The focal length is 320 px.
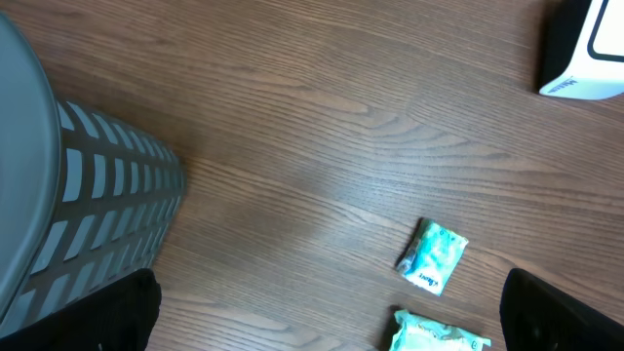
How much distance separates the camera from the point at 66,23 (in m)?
0.383

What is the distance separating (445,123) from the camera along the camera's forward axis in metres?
0.389

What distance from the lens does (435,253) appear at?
0.354 metres

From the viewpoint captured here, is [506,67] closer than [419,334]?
No

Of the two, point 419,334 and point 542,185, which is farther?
point 542,185

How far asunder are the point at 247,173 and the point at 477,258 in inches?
11.84

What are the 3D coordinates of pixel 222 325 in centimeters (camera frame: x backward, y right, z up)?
(-38.1, -11.0, -18.0)

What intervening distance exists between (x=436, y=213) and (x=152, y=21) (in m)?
0.419

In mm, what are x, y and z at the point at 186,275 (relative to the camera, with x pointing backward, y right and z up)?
(-381, -153, -120)

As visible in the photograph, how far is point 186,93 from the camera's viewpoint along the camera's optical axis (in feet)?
1.260

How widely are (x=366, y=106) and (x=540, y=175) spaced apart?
0.234 m

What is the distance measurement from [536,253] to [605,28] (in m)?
0.256

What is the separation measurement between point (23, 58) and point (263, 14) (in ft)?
1.003

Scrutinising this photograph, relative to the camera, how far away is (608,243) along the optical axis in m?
0.391

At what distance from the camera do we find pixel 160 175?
280mm

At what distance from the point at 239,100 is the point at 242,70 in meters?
0.037

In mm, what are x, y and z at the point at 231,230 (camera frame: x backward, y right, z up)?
(-382, -99, -65)

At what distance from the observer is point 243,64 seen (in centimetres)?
38.6

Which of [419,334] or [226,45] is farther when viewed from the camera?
[226,45]

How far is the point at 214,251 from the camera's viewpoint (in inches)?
15.02

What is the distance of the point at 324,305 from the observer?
0.383 meters
